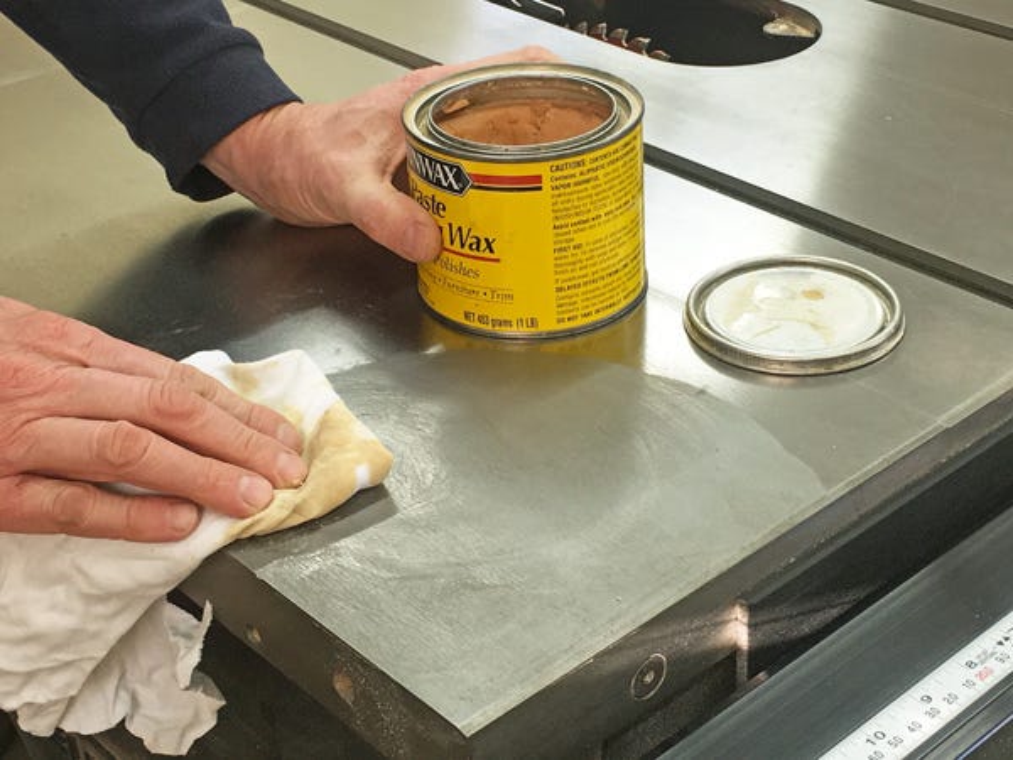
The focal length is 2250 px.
Judging by the image, how wide do you think the can of paste wax near column 529, row 196 is? (Unit: mm) Leave out the unit.
Answer: 118
how long is the thing, the metal can lid near column 794, row 316
(Unit: mm) Leave out the unit.
Answer: 96
How far away from the viewer does the metal can lid near column 794, row 316 sit? (Unit: mm) Leave out the unit.
Answer: 992
